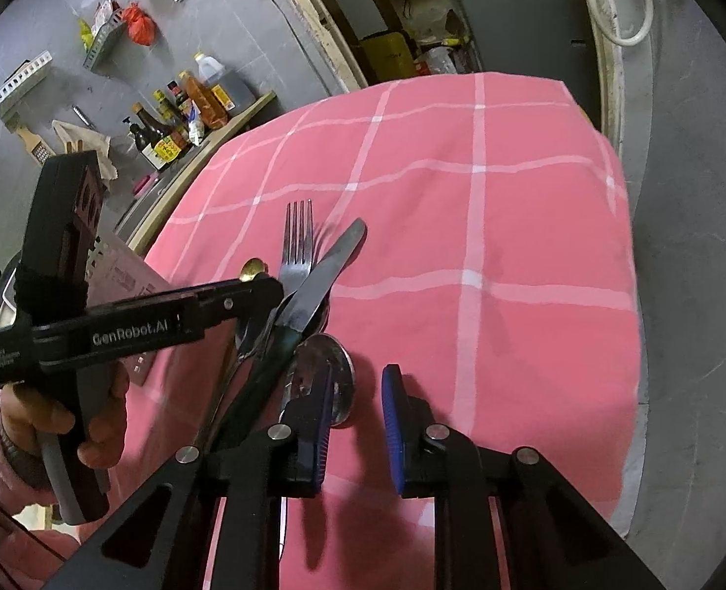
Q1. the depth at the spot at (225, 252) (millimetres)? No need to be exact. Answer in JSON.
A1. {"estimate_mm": 255}

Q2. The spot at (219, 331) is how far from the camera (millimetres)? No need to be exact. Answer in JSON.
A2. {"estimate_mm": 203}

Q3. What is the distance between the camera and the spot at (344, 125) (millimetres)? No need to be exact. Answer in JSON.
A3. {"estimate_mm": 280}

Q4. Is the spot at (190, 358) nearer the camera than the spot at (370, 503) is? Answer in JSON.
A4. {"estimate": false}

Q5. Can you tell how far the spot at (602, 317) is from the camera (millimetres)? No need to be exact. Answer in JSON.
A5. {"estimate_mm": 103}

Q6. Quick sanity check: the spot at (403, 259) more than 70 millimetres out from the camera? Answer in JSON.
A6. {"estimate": true}

